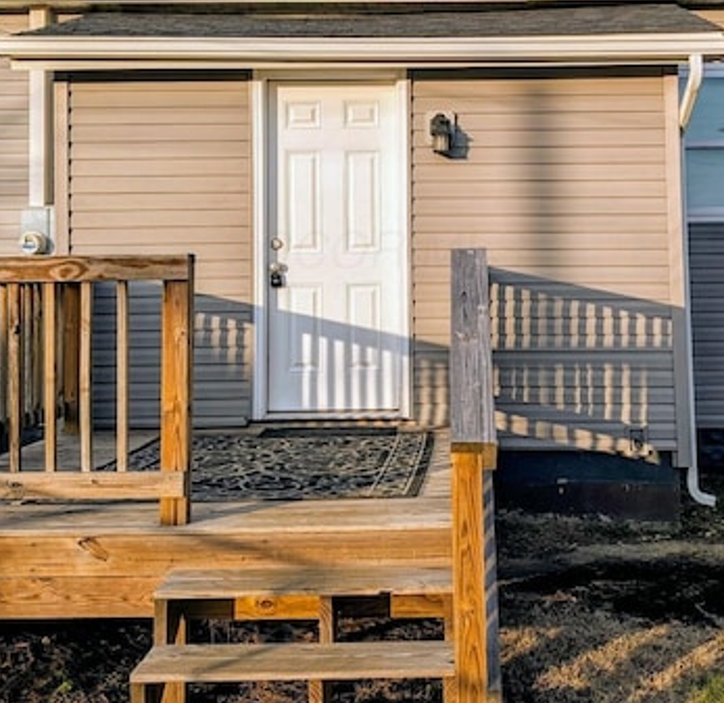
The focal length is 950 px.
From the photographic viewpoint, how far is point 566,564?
4.82 m

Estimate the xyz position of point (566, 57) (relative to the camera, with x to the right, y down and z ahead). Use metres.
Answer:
(1.18, -1.69, 5.26)

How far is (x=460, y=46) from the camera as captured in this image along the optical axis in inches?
206

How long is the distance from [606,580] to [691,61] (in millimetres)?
2892

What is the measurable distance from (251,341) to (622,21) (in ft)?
9.80

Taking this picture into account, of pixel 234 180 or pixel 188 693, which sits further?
pixel 234 180

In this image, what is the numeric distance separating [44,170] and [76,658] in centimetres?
330

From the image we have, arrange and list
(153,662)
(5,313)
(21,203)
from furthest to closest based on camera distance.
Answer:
(21,203), (5,313), (153,662)

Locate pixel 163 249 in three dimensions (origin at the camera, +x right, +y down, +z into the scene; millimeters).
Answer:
(-1184, -618, 5661)

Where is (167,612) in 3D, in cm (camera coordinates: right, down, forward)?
(-63, 83, 319)

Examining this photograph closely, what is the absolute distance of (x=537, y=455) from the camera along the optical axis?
5650 mm

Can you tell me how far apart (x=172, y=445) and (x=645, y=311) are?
3245mm

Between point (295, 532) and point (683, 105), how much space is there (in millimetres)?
3604

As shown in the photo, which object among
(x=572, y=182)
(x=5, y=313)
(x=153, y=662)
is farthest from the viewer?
(x=572, y=182)

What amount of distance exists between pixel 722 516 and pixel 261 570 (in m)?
3.56

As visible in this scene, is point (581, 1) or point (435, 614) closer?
point (435, 614)

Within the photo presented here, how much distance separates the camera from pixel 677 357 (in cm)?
555

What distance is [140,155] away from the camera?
5.62 m

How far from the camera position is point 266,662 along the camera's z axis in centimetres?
293

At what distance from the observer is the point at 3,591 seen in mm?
3441

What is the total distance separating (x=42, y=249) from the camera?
5.71 metres

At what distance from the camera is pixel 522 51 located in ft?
17.2

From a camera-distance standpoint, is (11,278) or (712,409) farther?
(712,409)
